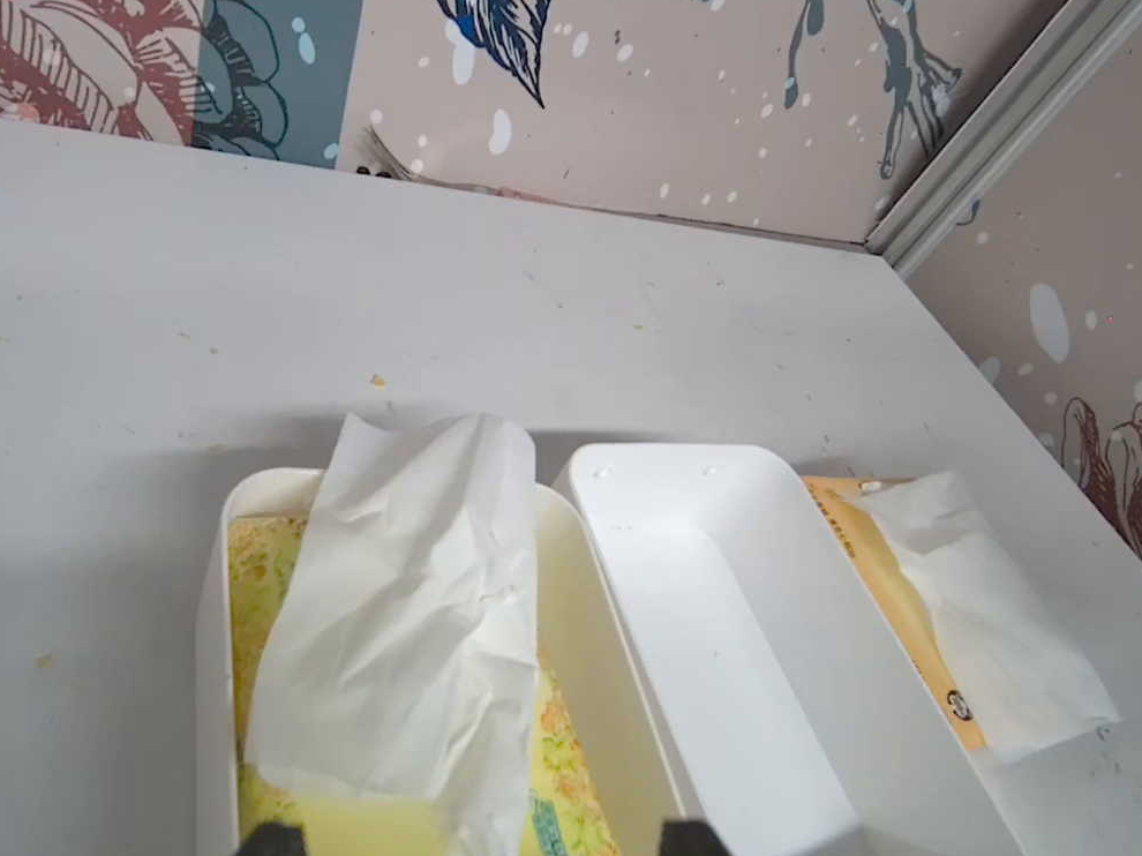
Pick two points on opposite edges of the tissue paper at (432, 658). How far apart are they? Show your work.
Actual span ≈ 7.7 cm
Opposite edges: (268, 640), (537, 670)
Apparent span = √((537 − 268)² + (670 − 640)²) = 271 px
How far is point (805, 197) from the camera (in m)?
0.725
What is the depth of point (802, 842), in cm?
30.4
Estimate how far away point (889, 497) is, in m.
0.370
